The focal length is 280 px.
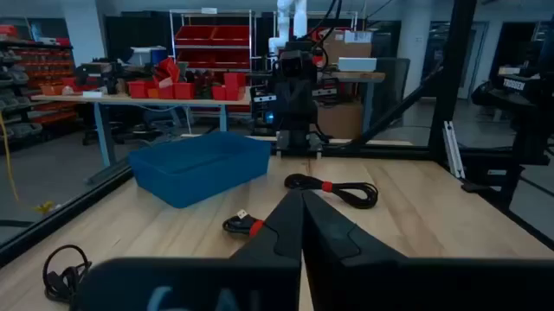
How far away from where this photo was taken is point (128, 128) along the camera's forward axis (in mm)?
3837

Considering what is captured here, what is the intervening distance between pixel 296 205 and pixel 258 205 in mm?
429

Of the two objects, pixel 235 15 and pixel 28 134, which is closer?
pixel 28 134

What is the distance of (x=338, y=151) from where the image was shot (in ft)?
2.555

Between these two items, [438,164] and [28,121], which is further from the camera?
[28,121]

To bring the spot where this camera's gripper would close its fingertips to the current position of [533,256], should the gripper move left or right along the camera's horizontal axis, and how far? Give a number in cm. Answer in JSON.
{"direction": "right", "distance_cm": 34.5}

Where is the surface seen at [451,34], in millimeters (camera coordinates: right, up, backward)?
(407, 295, -655)

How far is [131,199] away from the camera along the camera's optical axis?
0.525 meters

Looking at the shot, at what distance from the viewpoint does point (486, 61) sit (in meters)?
4.512

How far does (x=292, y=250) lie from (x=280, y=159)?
0.691 meters

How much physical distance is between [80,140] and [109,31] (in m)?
1.911

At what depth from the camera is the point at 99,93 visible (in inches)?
98.20

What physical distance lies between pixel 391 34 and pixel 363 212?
185.44 inches

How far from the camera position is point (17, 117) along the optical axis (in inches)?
142.38

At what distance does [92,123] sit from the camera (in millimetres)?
4219

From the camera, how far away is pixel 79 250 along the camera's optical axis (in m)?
0.361

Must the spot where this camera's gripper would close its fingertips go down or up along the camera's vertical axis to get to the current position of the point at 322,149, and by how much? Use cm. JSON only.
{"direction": "up", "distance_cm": 4.3}

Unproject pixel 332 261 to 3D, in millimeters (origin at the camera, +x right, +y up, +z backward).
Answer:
(13, -24, -65)

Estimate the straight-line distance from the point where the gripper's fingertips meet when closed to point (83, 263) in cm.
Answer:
37.6

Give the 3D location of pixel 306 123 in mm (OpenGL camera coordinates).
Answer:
(74, 92, -743)

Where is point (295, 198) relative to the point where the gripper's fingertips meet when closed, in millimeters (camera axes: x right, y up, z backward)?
(-4, 5, 13)

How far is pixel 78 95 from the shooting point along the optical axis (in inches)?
95.57

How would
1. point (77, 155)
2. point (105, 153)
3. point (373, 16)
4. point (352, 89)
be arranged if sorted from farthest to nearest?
1. point (373, 16)
2. point (77, 155)
3. point (105, 153)
4. point (352, 89)

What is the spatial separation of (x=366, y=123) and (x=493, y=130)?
2.766 m

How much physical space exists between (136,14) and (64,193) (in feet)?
11.329

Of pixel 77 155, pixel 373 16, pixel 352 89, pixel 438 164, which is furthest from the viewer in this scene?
pixel 373 16

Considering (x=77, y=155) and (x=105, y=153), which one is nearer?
(x=105, y=153)
